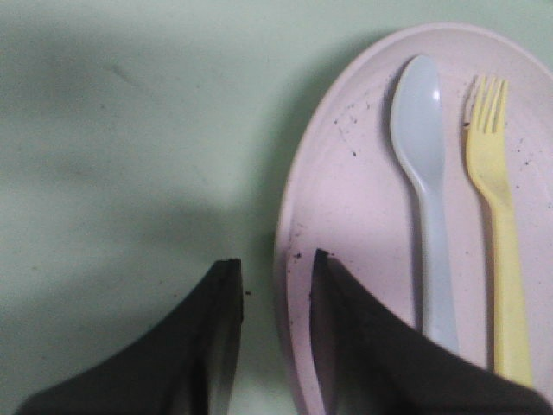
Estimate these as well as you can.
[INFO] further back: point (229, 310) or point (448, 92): Point (448, 92).
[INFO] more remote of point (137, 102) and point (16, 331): Point (137, 102).
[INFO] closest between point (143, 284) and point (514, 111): Point (143, 284).
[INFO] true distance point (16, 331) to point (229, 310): 58 mm.
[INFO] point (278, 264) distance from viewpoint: 130 mm.
